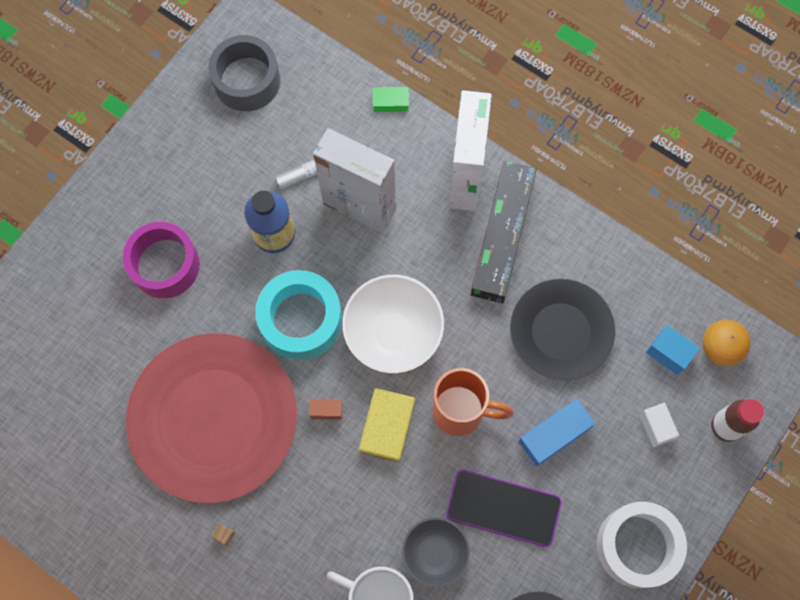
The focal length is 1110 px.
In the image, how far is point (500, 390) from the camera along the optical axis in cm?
150.5

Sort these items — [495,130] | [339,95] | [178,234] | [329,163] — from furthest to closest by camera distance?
[495,130] > [339,95] > [178,234] > [329,163]

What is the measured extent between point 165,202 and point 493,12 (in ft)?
3.405

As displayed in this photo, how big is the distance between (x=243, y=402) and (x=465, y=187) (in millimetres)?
417

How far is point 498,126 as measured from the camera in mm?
2270

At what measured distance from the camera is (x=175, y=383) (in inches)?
59.26

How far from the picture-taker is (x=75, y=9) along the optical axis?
7.715 ft

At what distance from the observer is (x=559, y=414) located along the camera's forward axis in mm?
1461

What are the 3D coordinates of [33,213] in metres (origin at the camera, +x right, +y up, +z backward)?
(-0.735, 0.174, -2.225)

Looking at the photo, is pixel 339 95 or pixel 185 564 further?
pixel 339 95

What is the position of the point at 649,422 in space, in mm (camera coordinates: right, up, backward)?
(328, -161, -1457)

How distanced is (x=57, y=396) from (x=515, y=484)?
0.630 m

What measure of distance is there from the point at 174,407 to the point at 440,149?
52.4 cm

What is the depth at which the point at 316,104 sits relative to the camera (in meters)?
1.625

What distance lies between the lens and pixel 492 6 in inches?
92.36

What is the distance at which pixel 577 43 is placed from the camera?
2320 millimetres

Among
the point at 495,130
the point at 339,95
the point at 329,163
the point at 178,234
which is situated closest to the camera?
the point at 329,163

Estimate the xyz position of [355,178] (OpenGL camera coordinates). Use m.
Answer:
(-0.057, 0.155, -1.414)

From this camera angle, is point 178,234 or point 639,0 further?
point 639,0

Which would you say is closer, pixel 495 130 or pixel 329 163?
pixel 329 163

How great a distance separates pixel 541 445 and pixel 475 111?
44.3cm

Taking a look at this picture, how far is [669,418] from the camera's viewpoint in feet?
4.781

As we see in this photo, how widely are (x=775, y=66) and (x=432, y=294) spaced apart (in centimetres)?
119.5
